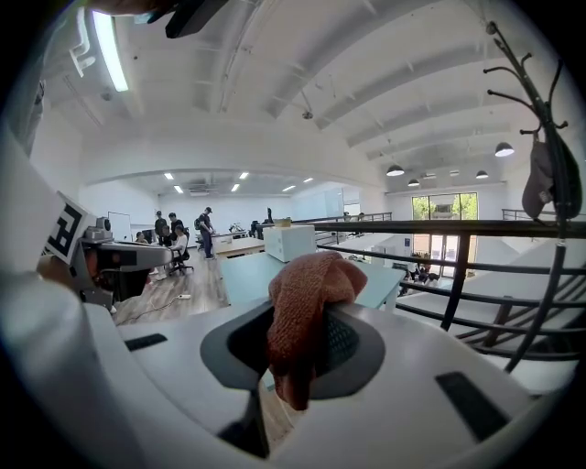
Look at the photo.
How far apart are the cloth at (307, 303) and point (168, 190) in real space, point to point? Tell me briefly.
About 7.44 m apart.
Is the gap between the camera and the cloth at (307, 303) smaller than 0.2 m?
yes
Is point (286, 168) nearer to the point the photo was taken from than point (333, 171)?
yes
